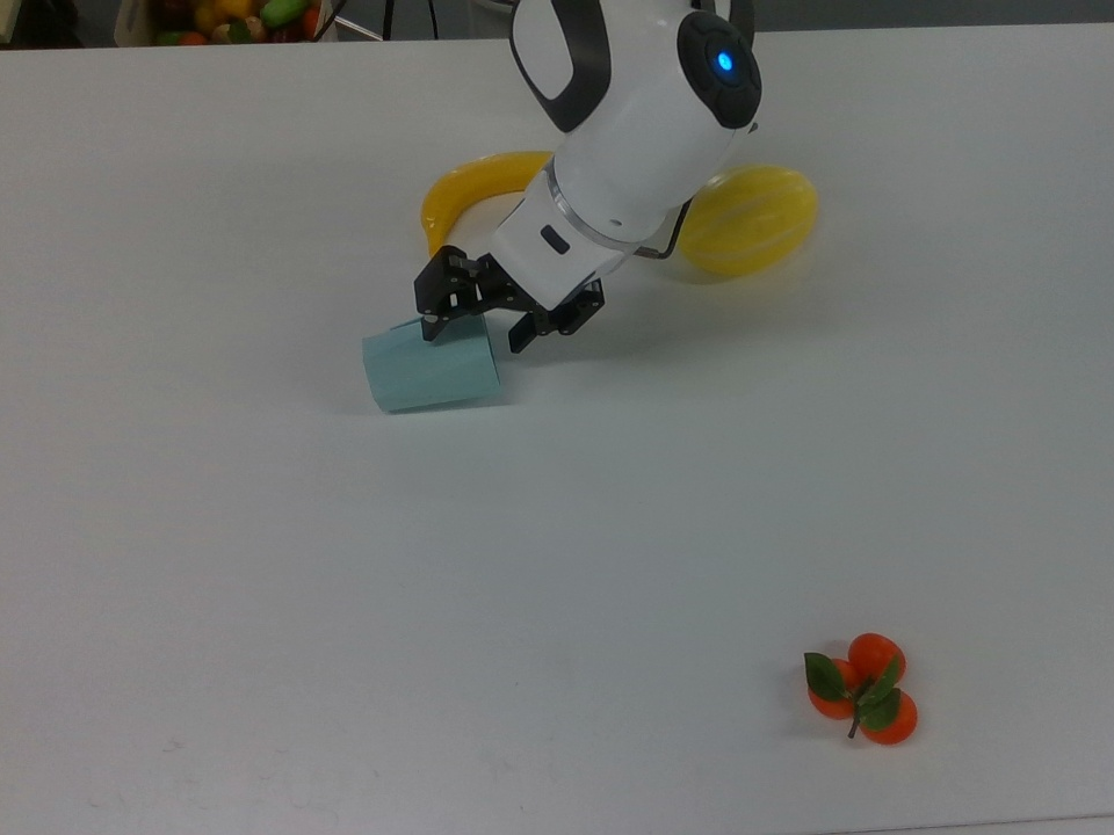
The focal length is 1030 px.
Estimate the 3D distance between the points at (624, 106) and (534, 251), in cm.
11.1
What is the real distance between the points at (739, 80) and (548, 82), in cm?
12.2
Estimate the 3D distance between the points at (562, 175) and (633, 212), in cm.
5.4
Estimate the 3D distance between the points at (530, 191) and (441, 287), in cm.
12.5
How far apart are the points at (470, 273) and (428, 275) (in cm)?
3.4
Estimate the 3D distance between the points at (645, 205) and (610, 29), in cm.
10.9
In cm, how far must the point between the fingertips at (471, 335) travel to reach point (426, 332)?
4.6
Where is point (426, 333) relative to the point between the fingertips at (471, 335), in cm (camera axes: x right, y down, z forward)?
-3.3, 0.1, -3.2
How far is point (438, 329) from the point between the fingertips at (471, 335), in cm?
4.7
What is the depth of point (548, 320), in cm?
83.8
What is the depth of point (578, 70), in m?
0.63
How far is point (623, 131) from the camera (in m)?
0.63
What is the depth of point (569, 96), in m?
0.65
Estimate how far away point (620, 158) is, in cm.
63.9
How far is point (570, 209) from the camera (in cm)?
68.4
